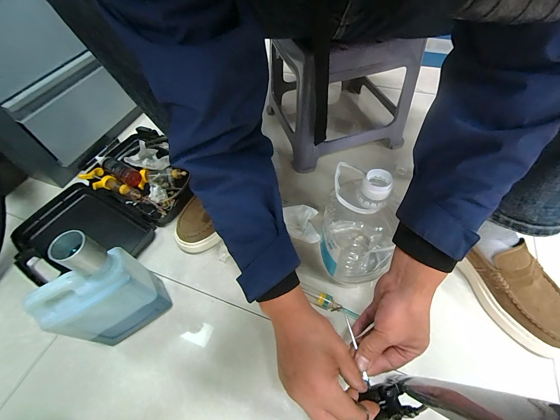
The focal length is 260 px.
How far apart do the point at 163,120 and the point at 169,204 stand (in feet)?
0.865

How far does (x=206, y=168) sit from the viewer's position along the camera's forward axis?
303 millimetres

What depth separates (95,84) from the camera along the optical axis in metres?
0.649

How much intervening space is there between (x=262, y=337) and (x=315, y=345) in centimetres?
17.8

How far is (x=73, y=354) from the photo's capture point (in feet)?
1.435

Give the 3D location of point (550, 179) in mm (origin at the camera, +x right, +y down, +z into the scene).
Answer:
(323, -37, 314)

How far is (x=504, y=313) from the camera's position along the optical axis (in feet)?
1.371

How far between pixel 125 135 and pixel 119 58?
1.790 ft

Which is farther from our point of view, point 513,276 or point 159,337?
point 159,337

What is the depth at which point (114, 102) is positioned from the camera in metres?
0.713

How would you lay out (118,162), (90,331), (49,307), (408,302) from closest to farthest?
(408,302)
(49,307)
(90,331)
(118,162)

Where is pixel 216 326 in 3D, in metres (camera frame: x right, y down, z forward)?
(-0.112, 0.207, 0.465)

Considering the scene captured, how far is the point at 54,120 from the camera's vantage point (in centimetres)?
58.0

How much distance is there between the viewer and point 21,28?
50.6cm

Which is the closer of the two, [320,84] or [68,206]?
[320,84]

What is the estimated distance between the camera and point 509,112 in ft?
0.790

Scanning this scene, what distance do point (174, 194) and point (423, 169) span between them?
0.500 meters

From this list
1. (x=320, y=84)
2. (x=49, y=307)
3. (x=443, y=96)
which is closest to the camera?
(x=443, y=96)

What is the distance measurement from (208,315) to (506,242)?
50.4cm

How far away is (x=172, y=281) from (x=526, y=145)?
54.9 cm

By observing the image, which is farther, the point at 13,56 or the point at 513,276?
the point at 13,56

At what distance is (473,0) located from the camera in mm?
119

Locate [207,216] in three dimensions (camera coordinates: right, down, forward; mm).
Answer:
(-144, 13, 520)
